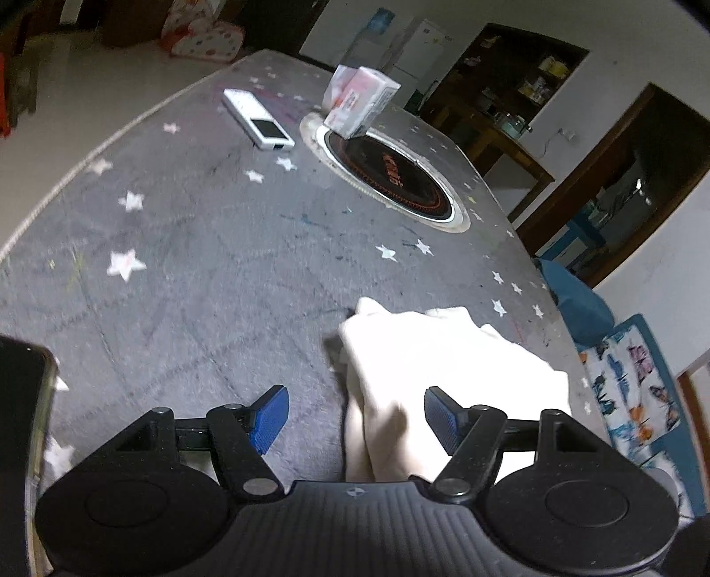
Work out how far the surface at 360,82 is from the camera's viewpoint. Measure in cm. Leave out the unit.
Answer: 41.7
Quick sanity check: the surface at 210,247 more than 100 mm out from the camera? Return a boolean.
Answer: True
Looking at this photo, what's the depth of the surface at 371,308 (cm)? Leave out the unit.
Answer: 22.7
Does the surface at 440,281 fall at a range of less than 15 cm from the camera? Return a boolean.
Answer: False
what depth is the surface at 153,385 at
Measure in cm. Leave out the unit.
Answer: 14.3
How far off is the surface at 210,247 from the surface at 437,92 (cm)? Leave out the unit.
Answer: 479.9
